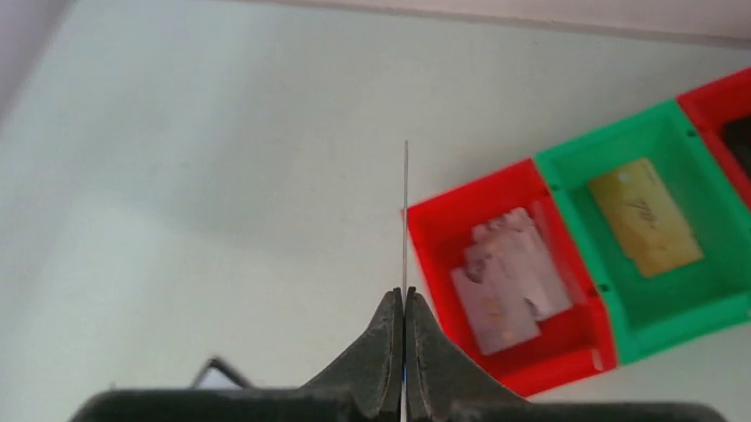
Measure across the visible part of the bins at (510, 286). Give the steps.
Physical span ~ 18.0 cm
Opposite edges: (467, 183), (552, 387)
Apparent span = sqrt((552 - 467)**2 + (387 - 183)**2) = 221 px
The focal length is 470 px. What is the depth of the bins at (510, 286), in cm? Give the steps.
Distance = focal length * physical span / apparent span = 470 * 18.0 / 221 = 38.3 cm
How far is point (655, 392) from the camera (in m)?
0.384
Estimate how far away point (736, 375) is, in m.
0.373
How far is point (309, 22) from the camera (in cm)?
59.4
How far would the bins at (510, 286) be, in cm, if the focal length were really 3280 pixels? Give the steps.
Distance = focal length * physical span / apparent span = 3280 * 18.0 / 221 = 267.1 cm
